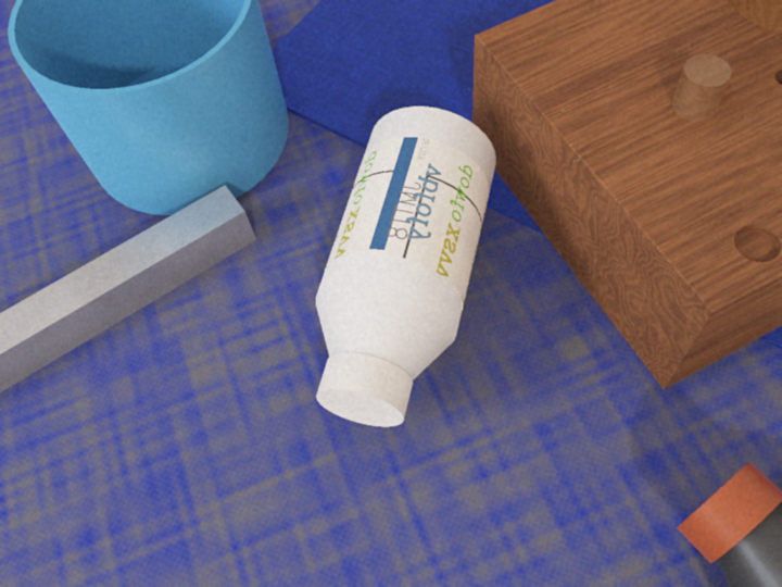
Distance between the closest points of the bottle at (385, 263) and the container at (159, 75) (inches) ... 2
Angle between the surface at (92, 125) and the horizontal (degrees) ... 90
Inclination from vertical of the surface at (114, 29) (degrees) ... 0
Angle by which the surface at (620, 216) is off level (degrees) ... 90
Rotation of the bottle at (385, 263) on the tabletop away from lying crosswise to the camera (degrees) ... 76
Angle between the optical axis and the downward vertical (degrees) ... 30
